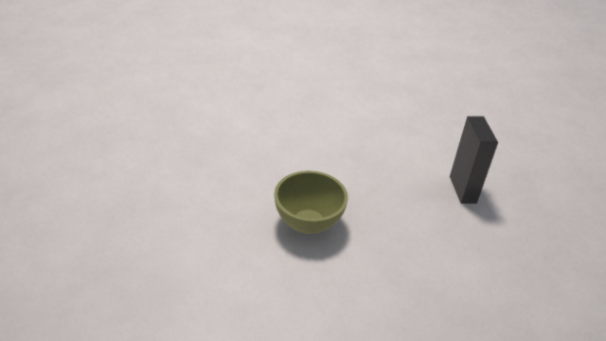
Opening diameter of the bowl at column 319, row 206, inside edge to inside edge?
~80 mm
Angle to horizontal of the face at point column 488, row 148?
~90 deg
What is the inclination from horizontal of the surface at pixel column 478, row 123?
~1 deg
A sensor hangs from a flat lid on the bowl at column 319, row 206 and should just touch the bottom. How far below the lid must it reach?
~43 mm
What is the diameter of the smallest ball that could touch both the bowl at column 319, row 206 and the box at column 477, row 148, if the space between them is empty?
~161 mm
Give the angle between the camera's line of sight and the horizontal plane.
~40 deg
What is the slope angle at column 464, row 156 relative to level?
~90 deg
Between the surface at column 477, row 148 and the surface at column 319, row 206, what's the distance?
~206 mm
